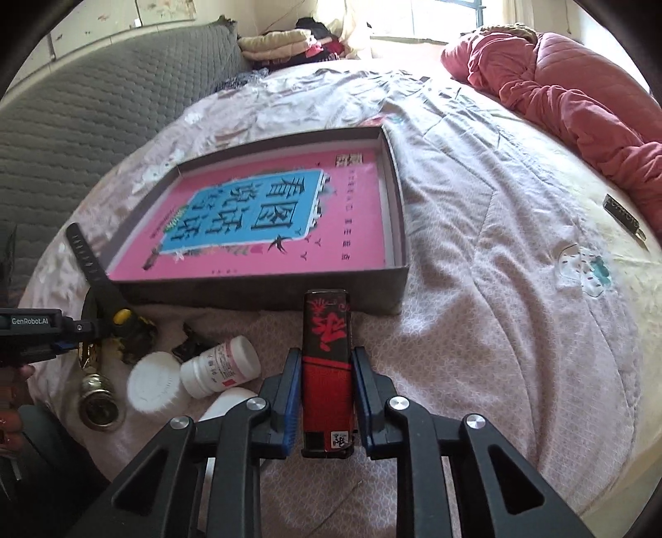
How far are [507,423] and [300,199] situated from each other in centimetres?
23.5

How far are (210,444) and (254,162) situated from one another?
12.82 inches

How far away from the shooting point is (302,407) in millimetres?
98

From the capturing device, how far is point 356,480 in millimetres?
100

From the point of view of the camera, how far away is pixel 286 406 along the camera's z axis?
0.249 feet

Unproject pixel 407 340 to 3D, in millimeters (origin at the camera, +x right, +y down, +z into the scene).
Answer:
(42, 27, 128)

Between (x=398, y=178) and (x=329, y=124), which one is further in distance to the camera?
(x=329, y=124)

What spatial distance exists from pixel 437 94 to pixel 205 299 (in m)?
0.630

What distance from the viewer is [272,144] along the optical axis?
28.1cm

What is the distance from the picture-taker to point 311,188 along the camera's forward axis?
23.3cm

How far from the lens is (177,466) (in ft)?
0.145

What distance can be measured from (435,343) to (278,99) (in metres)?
0.662

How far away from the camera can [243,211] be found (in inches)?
8.93

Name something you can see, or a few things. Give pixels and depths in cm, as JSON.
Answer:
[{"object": "red lighter", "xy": [327, 365], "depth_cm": 10.4}]

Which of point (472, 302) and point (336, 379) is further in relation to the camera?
point (472, 302)

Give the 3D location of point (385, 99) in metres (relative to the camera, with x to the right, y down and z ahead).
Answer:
(0.110, -0.366, 0.380)

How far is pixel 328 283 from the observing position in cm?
13.2

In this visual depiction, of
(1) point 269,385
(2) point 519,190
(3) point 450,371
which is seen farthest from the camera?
(2) point 519,190
